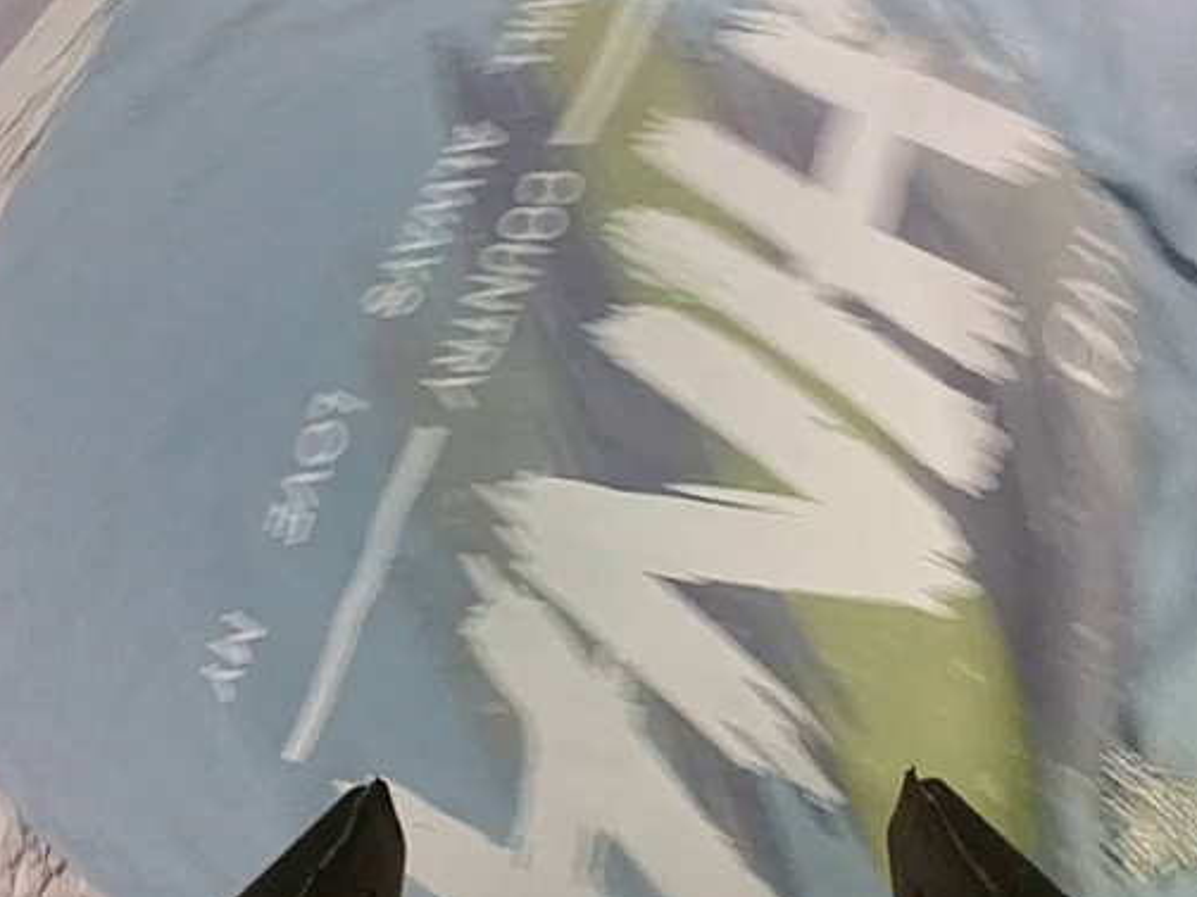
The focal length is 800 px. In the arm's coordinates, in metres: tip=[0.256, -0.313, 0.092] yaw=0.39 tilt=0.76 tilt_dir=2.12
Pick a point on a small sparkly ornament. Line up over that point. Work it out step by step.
Small sparkly ornament: at (1172, 824)
Spot straight below the gripper: (702, 761)
Error right in the picture ≈ 0.110 m
Error up in the picture ≈ -0.026 m
Picture right, in the arm's axes = (cos(yaw), sin(yaw)) = (cos(0.39), sin(0.39)) = (0.925, 0.380)
Picture up, in the arm's axes = (-sin(yaw), cos(yaw)) = (-0.380, 0.925)
Move = error right · picture right + error up · picture up = 0.110 · (0.925, 0.380) + (-0.026) · (-0.380, 0.925) = (0.112, 0.018) m
Goal = tip + move = (0.256, -0.313) + (0.112, 0.018) = (0.368, -0.295) m
Distance to move = √(0.112² + 0.018²) = 0.113 m
Lined up to begin with (within 0.02 m)? 0.113 ≥ 0.02, so no
